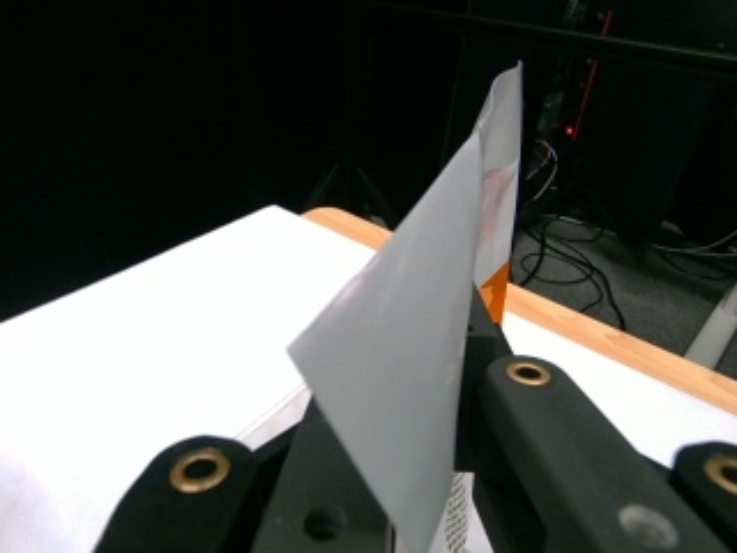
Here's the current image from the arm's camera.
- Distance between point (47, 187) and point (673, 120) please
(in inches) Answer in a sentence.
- The 3D distance between point (47, 187) and point (673, 120) comes to 57.5 in.
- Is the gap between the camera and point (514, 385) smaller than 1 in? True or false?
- false
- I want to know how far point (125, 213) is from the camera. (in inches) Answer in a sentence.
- Measured from the camera, point (125, 213) is 42.1 in away.
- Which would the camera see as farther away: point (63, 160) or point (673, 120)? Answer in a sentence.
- Between point (673, 120) and point (63, 160), the one that lies farther from the camera is point (673, 120).
